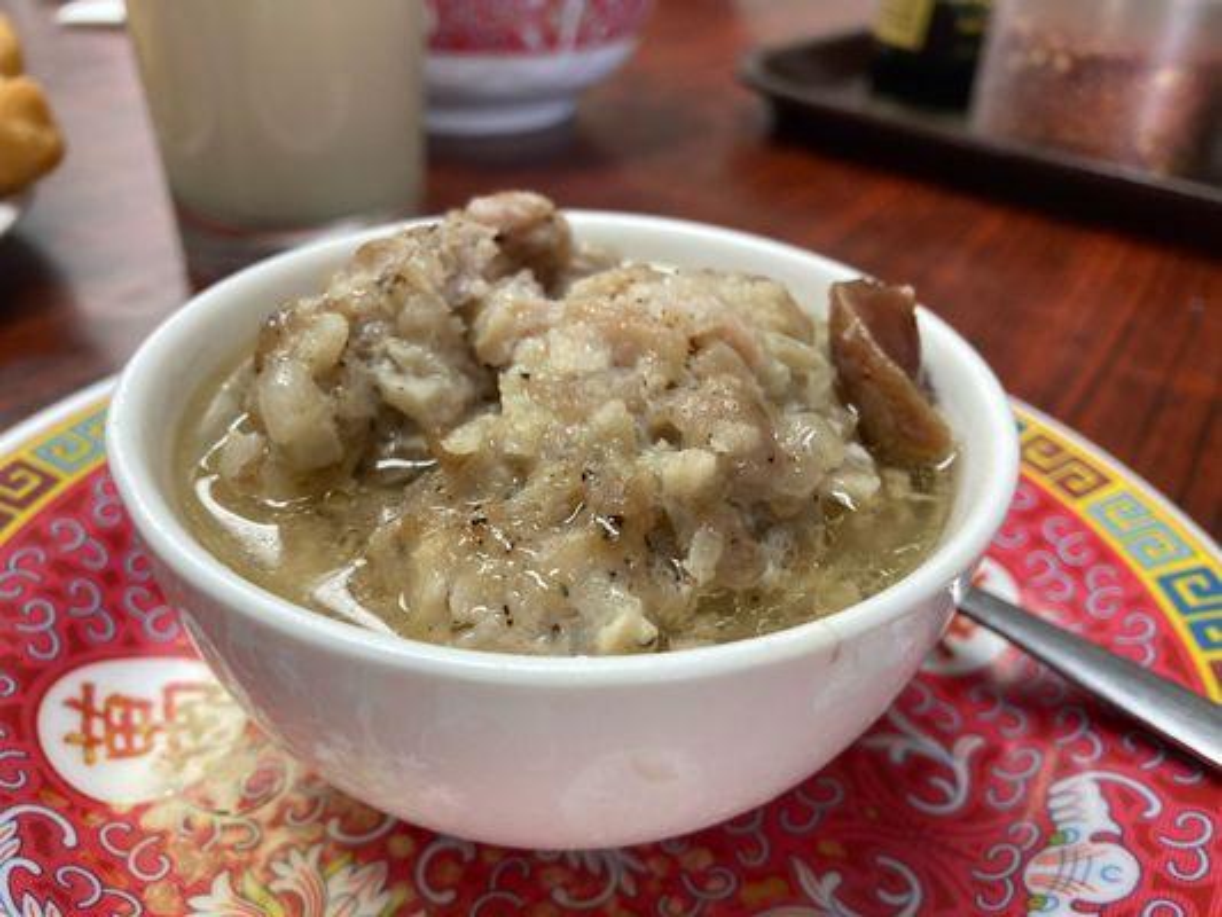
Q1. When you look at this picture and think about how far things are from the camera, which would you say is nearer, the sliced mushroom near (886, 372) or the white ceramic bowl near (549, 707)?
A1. The white ceramic bowl

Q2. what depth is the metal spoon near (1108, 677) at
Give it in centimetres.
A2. Around 23.8 cm

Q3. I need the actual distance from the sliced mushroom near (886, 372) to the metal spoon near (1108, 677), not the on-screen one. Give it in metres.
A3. Around 0.052 m

